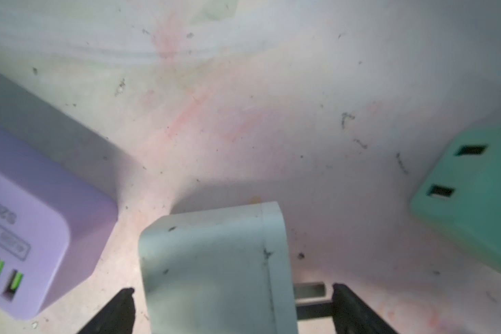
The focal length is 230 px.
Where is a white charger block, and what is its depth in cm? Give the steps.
Location: (214, 256)
Edges: (146, 299), (291, 280)
Size in pixels = √((291 - 146)² + (299 - 280)²) = 146 px
Real size ≈ 5.5 cm
Distance = focal length × real size / size in pixels = 230 × 5.5 / 146 = 8.7 cm
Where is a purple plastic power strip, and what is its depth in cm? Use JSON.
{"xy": [16, 226], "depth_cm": 9.4}
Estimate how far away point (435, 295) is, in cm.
10.7
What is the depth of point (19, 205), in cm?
9.4
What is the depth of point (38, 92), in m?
0.12
